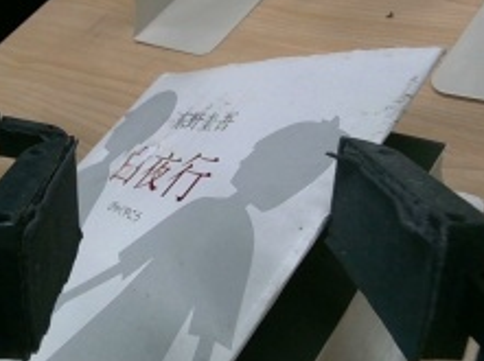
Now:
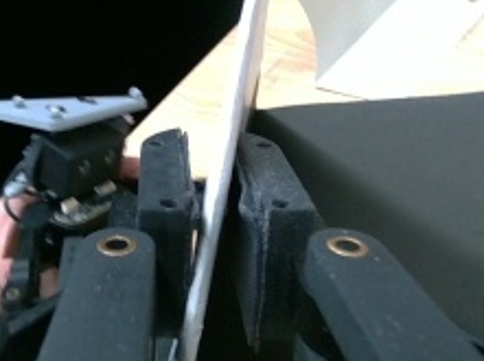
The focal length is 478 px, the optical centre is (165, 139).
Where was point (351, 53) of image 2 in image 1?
[170, 9]
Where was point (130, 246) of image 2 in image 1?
on the gripper
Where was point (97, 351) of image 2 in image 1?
on the gripper
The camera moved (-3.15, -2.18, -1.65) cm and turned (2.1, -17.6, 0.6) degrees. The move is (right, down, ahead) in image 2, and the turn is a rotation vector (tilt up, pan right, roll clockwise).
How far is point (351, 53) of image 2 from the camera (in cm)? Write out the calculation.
Match in image 1: (170, 9)
Lens distortion: small
Corrected for the turn = (170, 9) rotated by (-2.1, 17.6, -0.6) degrees = (320, 21)
Shift in y = 21 - 53 = -32 px
Pixels from centre = 21 - 139 = -118 px
Depth = (focal length * move down - pixels from centre * move ahead) / shift = (478 * (-2.18) - (-118) * (-1.65)) / (-32) = (-1042.04 - 194.7) / (-32) = -1236.74 / (-32) = 38.6 cm
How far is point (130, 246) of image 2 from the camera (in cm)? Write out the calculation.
Match in image 1: it moves with the camera, so can't triangulate
Estimated depth: about 7.0 cm
